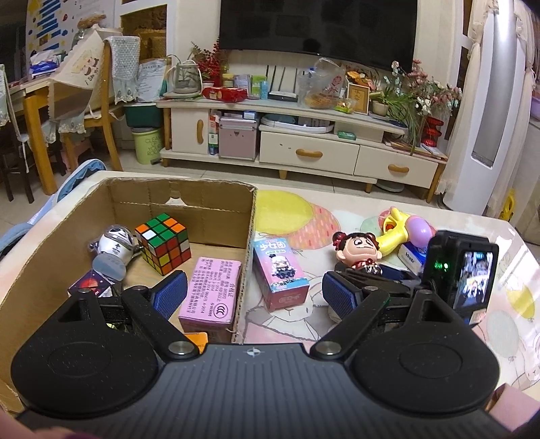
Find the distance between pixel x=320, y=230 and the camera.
37.0 cm
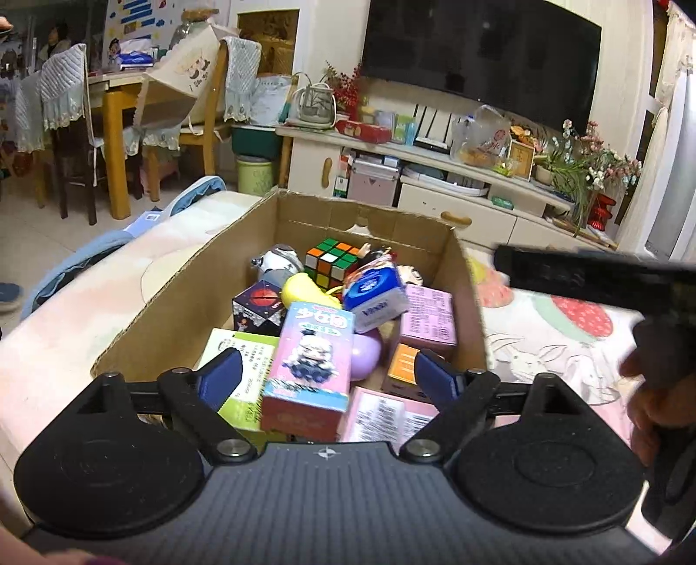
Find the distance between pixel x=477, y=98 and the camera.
113.9 cm
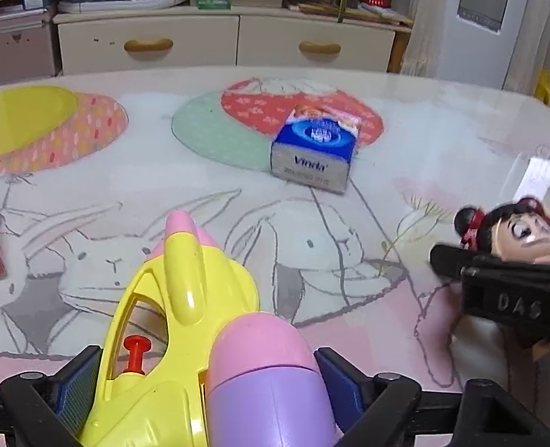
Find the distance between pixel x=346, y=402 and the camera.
10.7 cm
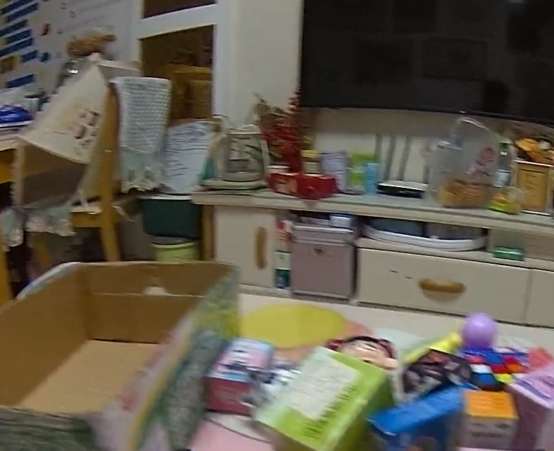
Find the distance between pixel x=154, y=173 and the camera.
168.3 cm
